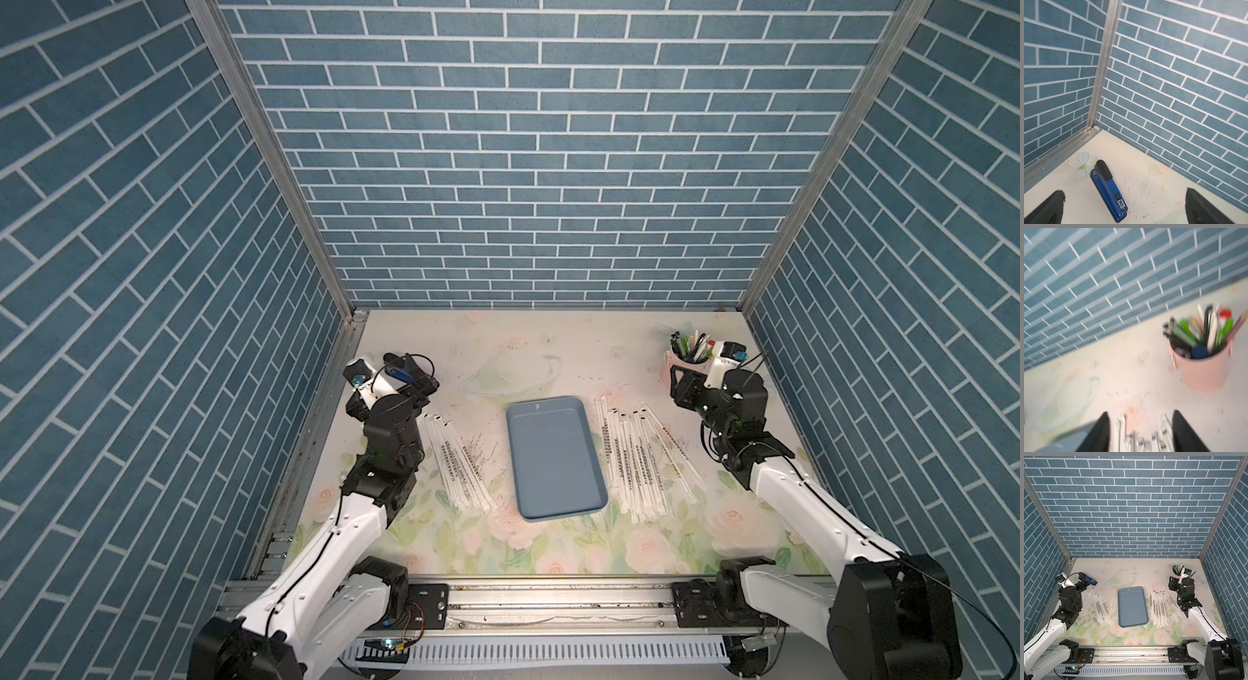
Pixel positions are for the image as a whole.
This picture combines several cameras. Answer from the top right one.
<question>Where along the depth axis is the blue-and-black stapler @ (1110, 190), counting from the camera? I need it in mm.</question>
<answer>approx. 333 millimeters</answer>
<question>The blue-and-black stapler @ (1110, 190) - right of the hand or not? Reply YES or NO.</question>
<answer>NO</answer>
